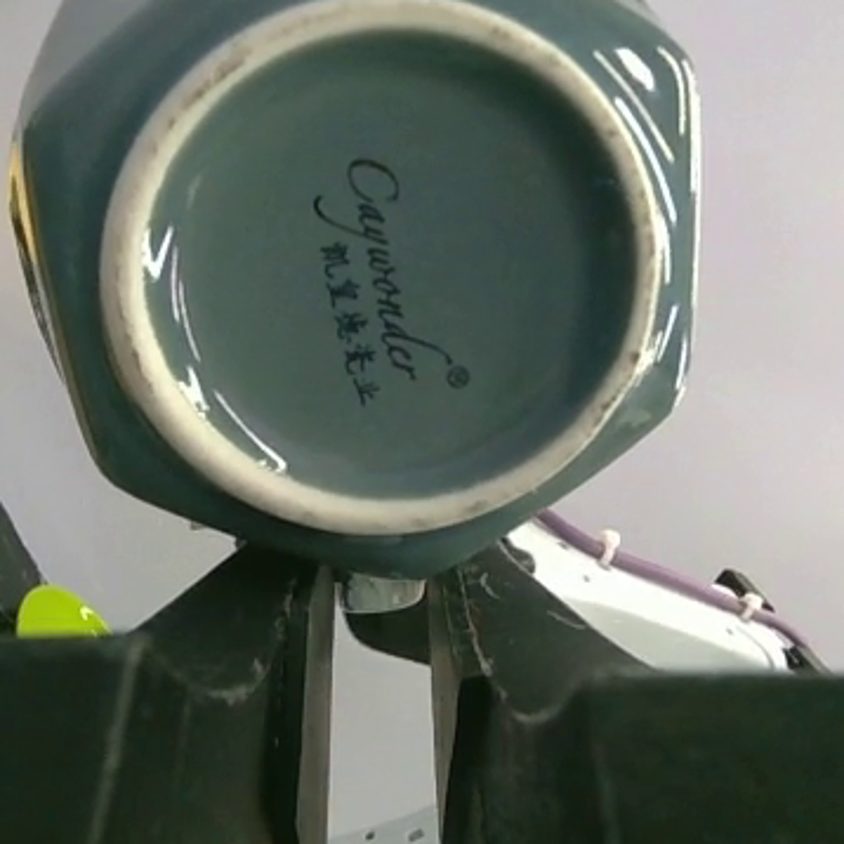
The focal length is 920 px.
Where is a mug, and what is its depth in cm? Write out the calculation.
Location: (357, 173)
Endpoints: (12, 214), (696, 214)
Apparent size = 696 - 12 = 684 px
Real size ≈ 6.2 cm
Distance = focal length · real size / apparent size = 920 · 6.2 / 684 = 8.3 cm
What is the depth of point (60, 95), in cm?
7.7
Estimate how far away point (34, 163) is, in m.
0.077
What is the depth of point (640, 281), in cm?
8.4
